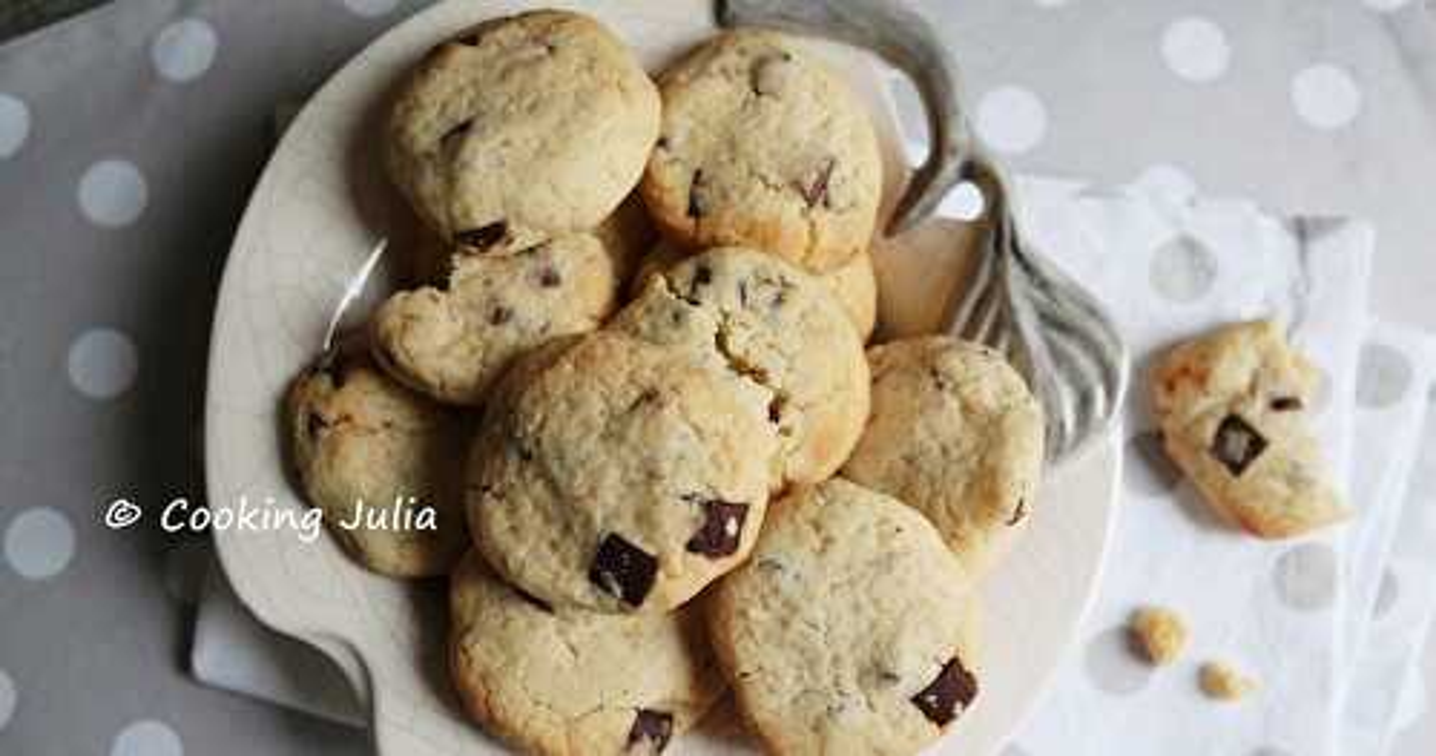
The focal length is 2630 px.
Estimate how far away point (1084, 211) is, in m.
0.679
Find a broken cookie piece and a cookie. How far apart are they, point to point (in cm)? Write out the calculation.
Broken cookie piece: at (1247, 429), depth ~ 66.4 cm
Cookie: at (621, 475), depth ~ 57.2 cm
Difference in the image plane ~ 15.5 cm
Depth difference = 66.4 - 57.2 = 9.2 cm
Total distance = sqrt(difference in the image plane**2 + depth difference**2) = sqrt(15.5**2 + 9.2**2) = 18.0 cm
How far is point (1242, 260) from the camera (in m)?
0.685
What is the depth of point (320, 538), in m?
0.607
